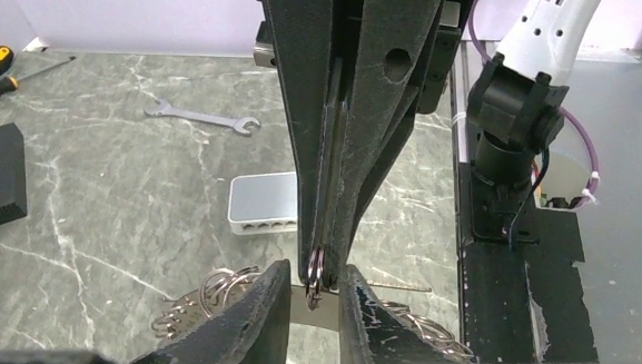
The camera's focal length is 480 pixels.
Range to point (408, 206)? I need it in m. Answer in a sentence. Point (408, 206) is at a depth of 0.543 m.
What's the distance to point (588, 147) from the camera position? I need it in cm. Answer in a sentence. Relative to the camera, point (588, 147) sits at a depth of 58.1 cm.
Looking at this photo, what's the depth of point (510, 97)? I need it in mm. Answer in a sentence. From where the picture was taken, point (510, 97) is about 446 mm away.
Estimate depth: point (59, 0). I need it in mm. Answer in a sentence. The distance between the lens and point (59, 0) is 814 mm.
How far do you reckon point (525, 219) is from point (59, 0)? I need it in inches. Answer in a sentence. A straight line from point (525, 219) to point (59, 0) would be 31.2 in long.
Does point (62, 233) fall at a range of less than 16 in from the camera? No
